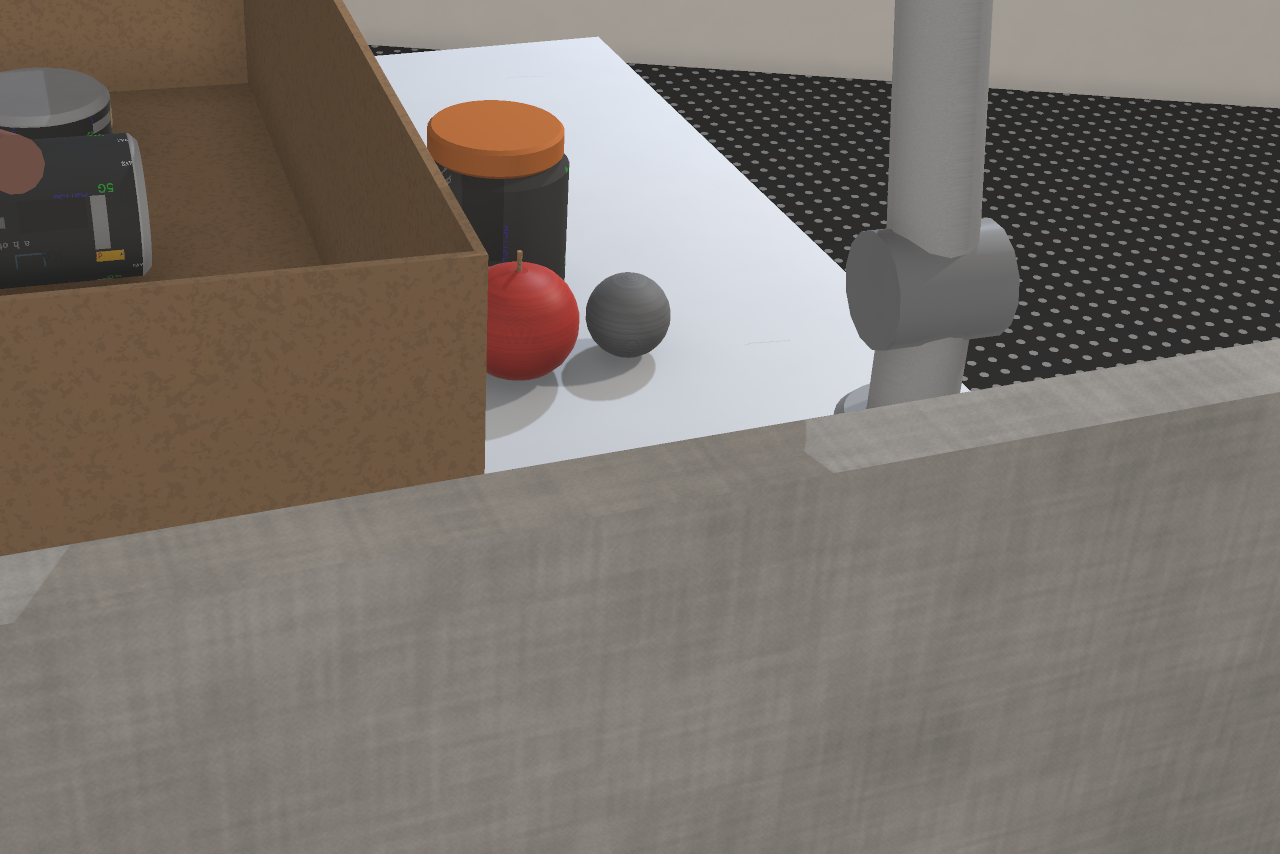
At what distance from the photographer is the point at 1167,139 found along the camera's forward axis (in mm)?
3632

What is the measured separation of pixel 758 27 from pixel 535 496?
3513 mm

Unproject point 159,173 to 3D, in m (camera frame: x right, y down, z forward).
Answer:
(-0.281, -0.148, 1.099)

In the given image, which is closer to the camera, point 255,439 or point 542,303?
point 255,439

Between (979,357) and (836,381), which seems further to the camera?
(979,357)

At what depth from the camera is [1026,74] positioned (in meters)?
3.793

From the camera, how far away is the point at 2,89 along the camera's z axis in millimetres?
1103

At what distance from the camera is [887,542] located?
1.265ft

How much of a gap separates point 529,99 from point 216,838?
927 mm

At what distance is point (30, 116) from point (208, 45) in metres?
0.164

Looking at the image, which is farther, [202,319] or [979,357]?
[979,357]

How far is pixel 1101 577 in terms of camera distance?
0.417 metres

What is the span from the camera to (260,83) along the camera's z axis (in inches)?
45.87

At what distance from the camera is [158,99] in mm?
1193

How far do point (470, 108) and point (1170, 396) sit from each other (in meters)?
0.617

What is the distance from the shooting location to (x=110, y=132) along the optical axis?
1.116 metres

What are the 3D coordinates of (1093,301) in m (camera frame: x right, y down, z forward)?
(0.730, -0.202, 3.027)

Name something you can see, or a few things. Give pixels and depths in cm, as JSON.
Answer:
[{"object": "ball", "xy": [628, 314], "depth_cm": 92.3}]
